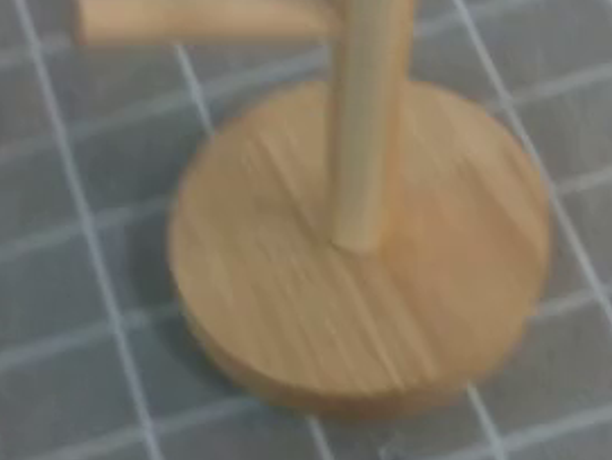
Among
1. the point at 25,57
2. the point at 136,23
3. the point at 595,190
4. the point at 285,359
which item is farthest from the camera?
the point at 25,57

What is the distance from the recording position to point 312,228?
0.42m

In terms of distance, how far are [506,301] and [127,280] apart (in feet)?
0.39

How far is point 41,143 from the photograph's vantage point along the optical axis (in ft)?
1.52

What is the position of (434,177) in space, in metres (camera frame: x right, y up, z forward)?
(0.039, 0.016, 0.426)

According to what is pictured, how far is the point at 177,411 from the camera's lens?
0.41 meters

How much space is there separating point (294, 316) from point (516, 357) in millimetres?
68

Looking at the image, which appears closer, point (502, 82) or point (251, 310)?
point (251, 310)

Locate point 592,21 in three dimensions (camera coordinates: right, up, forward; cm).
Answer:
(9.6, 7.0, 48.1)

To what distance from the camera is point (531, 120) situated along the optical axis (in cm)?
46.0

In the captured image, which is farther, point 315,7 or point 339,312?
point 339,312

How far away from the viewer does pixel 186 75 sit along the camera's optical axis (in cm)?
47.6

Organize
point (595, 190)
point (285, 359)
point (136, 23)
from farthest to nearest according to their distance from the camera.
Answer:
point (595, 190) → point (285, 359) → point (136, 23)

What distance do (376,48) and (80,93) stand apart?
6.84 inches

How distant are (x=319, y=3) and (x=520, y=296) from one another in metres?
0.12

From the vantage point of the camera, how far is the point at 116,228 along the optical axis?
44.4 centimetres

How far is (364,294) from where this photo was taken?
15.98 inches

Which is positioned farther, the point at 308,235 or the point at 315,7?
the point at 308,235

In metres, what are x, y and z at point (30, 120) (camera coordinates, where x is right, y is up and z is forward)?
(-0.094, 0.038, 0.468)

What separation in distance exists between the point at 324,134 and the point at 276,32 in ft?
0.38

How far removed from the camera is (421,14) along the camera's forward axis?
485 mm

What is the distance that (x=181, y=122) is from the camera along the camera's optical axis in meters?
0.47

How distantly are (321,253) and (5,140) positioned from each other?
124mm
